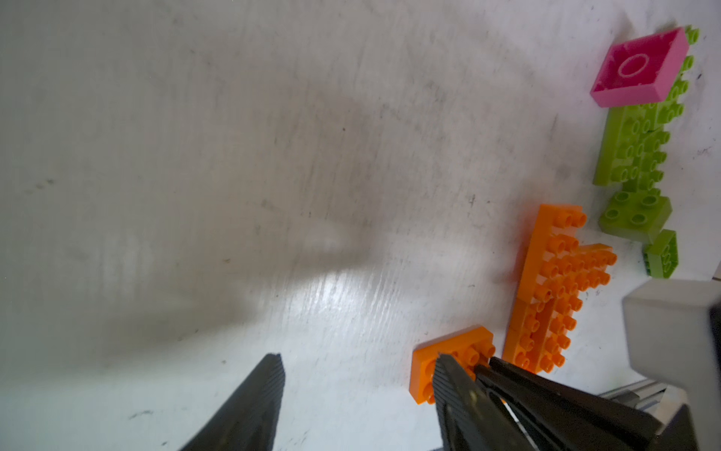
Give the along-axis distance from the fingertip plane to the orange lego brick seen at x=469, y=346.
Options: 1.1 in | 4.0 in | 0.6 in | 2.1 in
2.1 in

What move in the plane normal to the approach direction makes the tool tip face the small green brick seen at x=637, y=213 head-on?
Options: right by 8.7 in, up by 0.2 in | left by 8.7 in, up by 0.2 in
right by 8.7 in, up by 0.2 in

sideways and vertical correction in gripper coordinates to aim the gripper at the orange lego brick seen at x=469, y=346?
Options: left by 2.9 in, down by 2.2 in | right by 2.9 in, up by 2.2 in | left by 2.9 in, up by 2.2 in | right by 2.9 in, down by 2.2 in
right by 2.9 in, down by 2.2 in

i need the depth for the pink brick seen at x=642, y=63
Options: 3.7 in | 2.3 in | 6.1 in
6.1 in

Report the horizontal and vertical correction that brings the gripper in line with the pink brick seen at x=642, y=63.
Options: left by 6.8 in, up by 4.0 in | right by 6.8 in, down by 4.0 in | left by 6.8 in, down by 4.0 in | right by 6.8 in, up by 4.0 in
right by 6.8 in, up by 4.0 in

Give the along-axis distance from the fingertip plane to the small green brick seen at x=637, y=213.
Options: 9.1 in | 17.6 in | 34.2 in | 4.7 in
4.7 in

